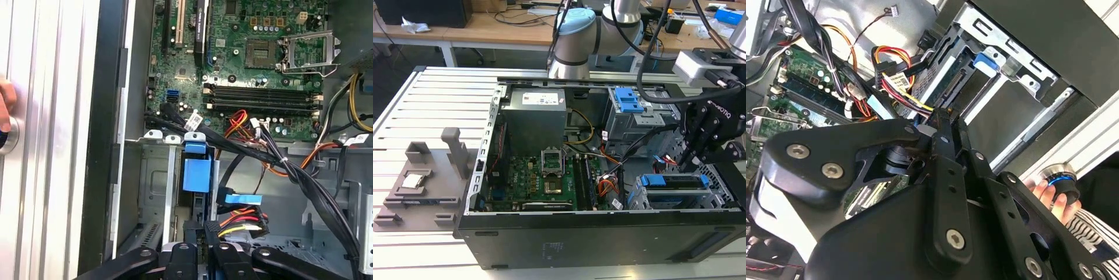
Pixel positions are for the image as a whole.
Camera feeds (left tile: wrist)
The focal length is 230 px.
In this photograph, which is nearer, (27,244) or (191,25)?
(191,25)

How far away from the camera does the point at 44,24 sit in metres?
0.366

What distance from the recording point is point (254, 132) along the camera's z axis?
0.900ft

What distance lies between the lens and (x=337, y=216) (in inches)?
8.66

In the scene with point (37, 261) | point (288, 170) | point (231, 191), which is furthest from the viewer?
point (37, 261)

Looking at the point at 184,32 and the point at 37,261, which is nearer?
the point at 184,32

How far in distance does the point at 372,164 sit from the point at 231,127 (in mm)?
139

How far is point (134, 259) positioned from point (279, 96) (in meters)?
0.286

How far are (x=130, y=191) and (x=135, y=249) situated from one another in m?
0.187

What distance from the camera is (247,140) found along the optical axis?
10.64 inches

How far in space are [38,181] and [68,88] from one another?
153 mm

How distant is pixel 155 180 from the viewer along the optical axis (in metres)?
0.344

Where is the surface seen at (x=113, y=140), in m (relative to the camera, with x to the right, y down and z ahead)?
(-0.056, -0.001, 0.180)

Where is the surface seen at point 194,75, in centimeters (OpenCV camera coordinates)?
(1.3, -9.6, 33.1)

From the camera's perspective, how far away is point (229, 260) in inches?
3.97

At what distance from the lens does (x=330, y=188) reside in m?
0.262

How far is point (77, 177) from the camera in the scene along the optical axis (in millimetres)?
357

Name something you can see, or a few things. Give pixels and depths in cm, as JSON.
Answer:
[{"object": "flat blue plug", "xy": [242, 200], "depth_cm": 17.5}]
